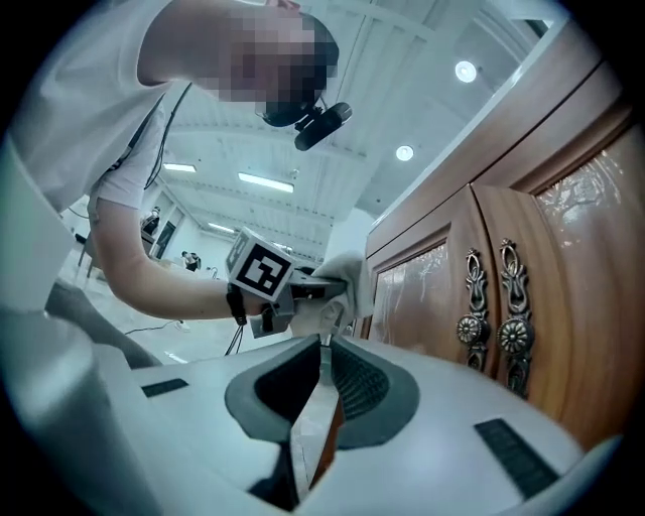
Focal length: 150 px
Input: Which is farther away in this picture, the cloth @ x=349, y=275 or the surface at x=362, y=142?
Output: The surface at x=362, y=142.
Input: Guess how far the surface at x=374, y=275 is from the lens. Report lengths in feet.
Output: About 1.0 feet.
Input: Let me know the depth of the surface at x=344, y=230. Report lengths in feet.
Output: About 12.8 feet.
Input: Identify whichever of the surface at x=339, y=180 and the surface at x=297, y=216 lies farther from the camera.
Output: The surface at x=297, y=216.
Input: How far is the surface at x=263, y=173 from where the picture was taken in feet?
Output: About 10.0 feet.
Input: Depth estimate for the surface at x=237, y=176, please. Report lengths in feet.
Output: About 10.6 feet.
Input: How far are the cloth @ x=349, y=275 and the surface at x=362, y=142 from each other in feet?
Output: About 8.7 feet.
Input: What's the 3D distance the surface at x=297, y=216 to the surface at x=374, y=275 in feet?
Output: About 13.2 feet.
